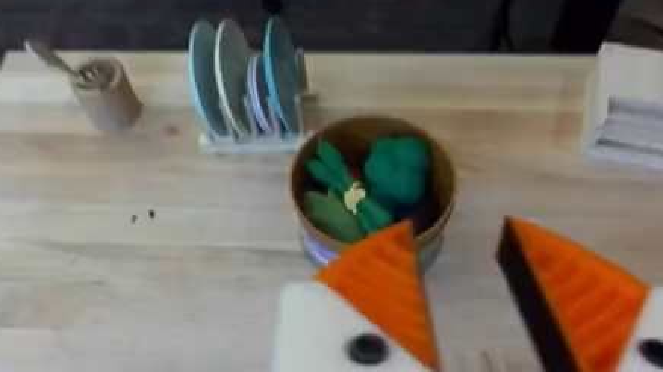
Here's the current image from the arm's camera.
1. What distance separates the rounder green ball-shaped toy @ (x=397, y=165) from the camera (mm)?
Roughly 464 mm.
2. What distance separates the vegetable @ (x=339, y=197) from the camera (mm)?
Roughly 492 mm.
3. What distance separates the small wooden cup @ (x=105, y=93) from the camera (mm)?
Roughly 590 mm.
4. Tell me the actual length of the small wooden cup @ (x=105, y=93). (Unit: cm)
Roughly 8.1 cm.
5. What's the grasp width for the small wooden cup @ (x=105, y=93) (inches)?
About 2.2 in across.
